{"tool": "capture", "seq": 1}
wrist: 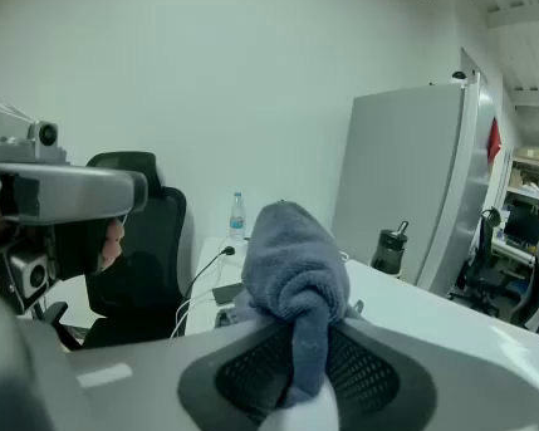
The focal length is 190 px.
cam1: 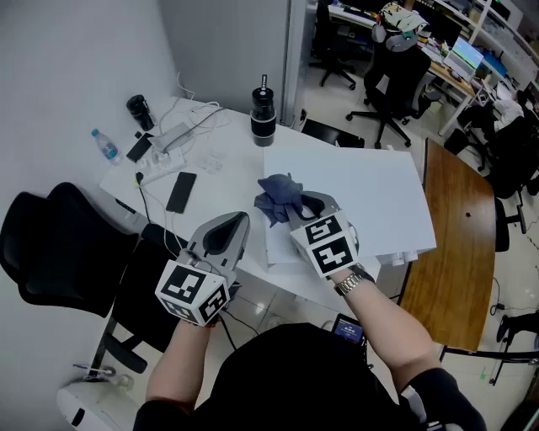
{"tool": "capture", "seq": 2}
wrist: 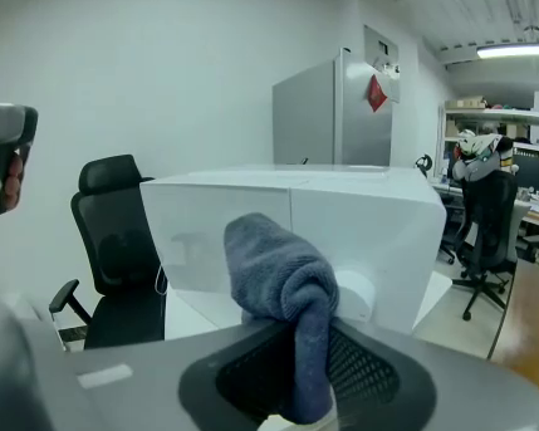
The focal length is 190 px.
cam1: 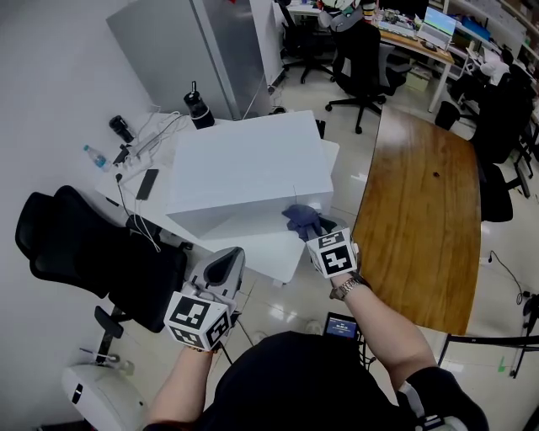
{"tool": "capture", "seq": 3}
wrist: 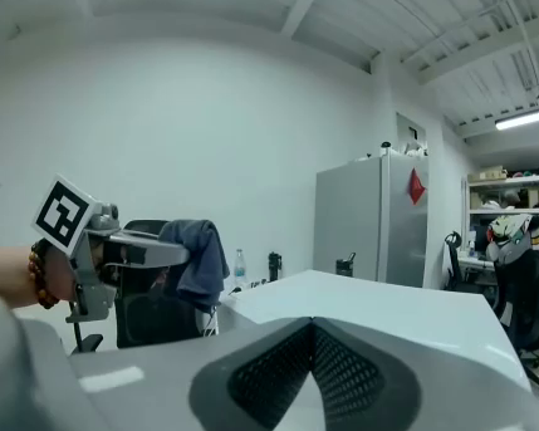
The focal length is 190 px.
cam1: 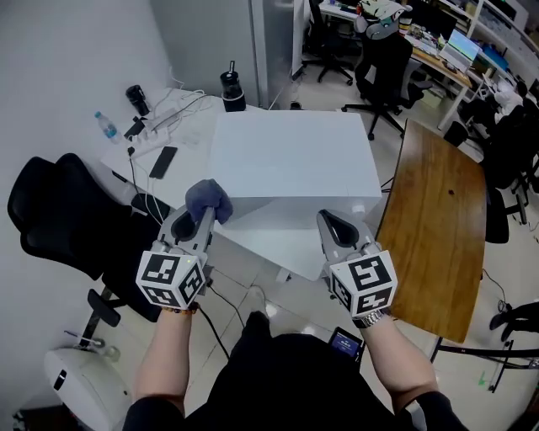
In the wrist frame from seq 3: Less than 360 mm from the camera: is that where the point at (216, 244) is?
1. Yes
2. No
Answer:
1
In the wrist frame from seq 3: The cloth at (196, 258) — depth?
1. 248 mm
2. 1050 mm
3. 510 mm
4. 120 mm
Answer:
1
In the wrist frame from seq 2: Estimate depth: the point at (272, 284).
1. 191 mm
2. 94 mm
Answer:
2
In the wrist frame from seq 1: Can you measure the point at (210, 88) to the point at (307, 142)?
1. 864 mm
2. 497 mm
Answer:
2
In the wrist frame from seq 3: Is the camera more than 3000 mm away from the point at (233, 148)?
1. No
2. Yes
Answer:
1
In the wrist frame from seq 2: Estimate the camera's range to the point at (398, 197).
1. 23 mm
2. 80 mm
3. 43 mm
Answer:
2
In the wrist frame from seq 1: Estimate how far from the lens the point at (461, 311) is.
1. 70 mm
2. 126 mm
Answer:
2
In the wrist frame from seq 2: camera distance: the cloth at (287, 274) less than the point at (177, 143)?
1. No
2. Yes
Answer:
2
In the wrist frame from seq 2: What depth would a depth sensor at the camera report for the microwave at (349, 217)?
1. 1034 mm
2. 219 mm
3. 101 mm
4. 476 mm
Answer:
3
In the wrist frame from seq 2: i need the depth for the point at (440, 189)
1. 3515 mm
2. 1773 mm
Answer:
2
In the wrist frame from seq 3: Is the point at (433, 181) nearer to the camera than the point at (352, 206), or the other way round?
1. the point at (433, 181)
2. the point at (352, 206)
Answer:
2
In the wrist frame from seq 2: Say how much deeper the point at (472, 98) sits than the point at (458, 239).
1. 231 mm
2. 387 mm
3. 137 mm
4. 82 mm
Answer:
2
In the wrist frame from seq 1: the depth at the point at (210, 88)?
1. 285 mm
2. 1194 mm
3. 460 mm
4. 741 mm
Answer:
4
